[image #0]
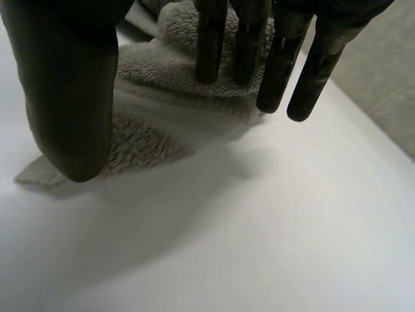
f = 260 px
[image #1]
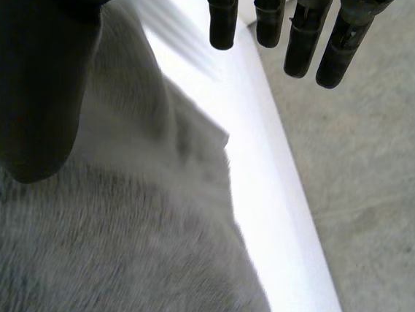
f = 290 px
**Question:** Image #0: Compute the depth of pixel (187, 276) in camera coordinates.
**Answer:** 14.2 cm.

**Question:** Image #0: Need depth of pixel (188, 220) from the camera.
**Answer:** 16.4 cm.

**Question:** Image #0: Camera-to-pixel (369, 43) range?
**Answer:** 56.1 cm.

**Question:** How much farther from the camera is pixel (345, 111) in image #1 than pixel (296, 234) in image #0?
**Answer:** 42.4 cm.

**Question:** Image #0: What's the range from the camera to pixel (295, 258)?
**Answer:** 18.4 cm.

